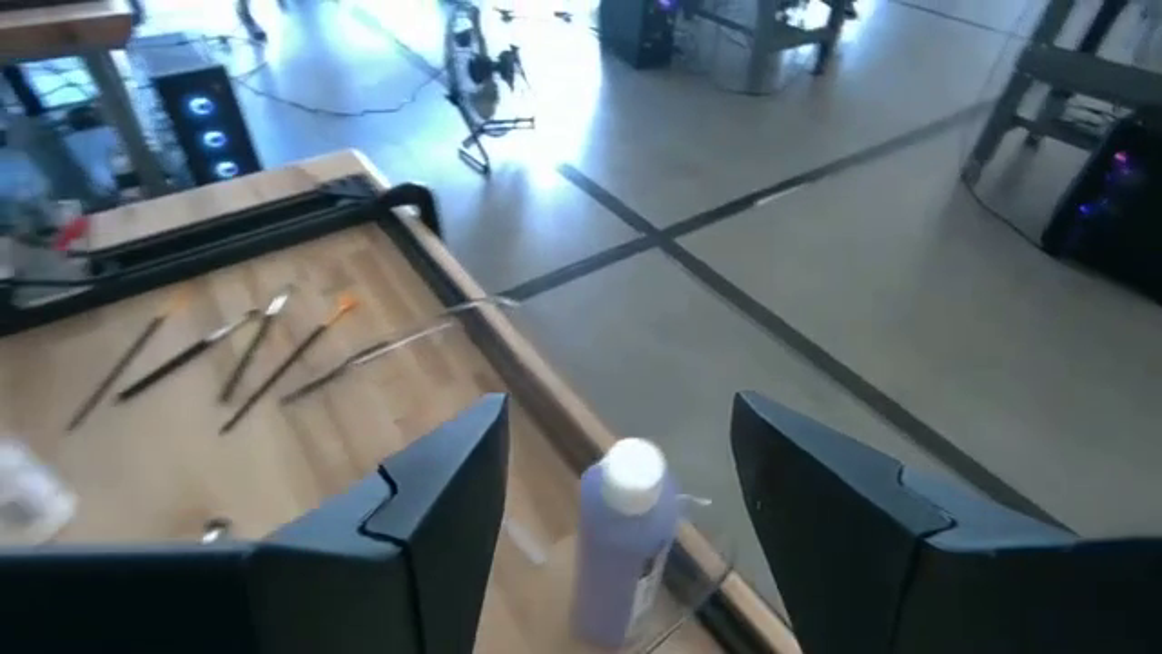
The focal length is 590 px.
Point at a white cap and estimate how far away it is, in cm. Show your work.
Location: (636, 462)
Opposite edges: (633, 438), (633, 515)
Span in the image = 515 - 438 = 77 px
True span: about 3.4 cm
Distance from the camera = focal length * true span / span in the image = 590 * 3.4 / 77 = 26.1 cm
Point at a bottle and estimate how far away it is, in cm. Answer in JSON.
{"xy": [627, 529], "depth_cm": 26.9}
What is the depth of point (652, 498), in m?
0.262
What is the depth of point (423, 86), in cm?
301.7
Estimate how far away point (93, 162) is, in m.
2.108
